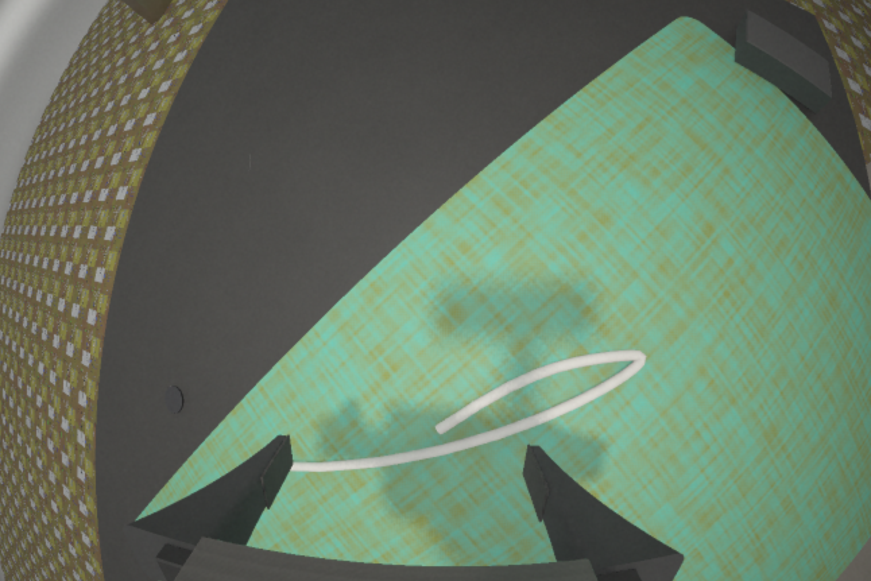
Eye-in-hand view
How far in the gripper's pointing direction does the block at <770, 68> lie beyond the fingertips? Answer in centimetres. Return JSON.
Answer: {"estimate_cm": 7.2}
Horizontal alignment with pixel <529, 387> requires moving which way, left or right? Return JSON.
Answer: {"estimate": "right"}
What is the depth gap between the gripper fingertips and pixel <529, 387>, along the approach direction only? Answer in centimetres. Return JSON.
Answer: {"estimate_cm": 5.5}
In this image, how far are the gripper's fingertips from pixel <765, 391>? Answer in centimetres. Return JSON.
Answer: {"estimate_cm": 18.6}
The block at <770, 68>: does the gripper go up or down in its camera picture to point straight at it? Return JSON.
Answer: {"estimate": "up"}
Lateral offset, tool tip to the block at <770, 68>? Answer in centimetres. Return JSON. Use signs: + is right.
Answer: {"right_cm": 22.8}
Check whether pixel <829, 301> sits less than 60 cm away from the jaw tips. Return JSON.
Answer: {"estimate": true}
